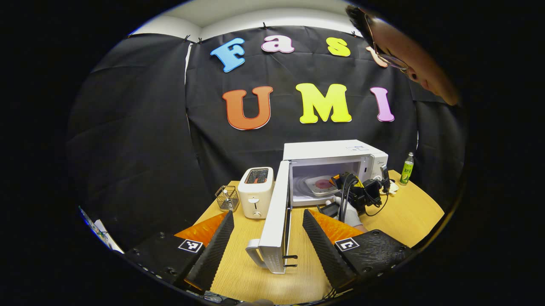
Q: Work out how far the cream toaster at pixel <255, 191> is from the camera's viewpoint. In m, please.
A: 0.418 meters, roughly.
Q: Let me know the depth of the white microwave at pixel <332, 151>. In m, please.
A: Close to 0.470 meters.
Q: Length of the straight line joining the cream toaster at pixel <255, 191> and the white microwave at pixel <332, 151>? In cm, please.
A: About 31.8 centimeters.
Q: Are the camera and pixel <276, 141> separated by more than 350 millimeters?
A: yep
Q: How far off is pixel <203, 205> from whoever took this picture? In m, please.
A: Pixel <203, 205> sits about 0.806 meters away.
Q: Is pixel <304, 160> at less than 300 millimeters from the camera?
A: nope
